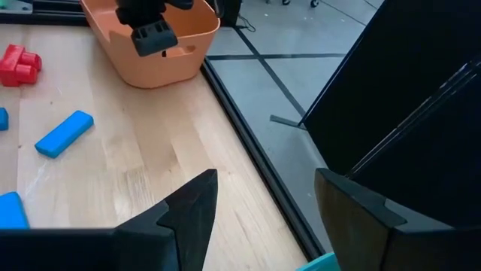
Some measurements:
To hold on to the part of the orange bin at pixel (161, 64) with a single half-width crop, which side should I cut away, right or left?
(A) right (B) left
A
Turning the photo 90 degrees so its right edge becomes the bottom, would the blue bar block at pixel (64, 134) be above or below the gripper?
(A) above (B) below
A
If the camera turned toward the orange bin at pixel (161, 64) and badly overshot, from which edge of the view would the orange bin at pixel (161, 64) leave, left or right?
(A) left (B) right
B
